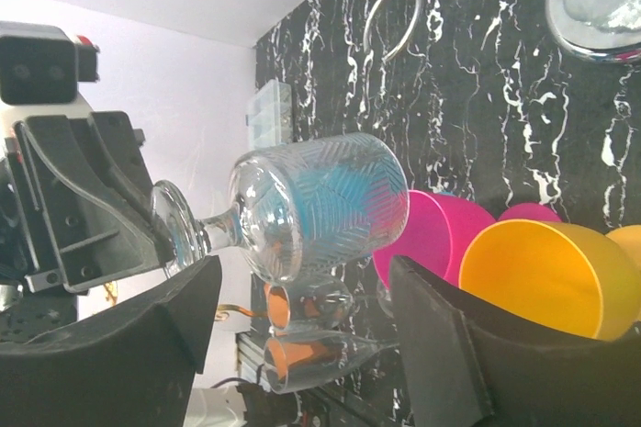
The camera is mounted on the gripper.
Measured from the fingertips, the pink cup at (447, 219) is 6.3 inches away.
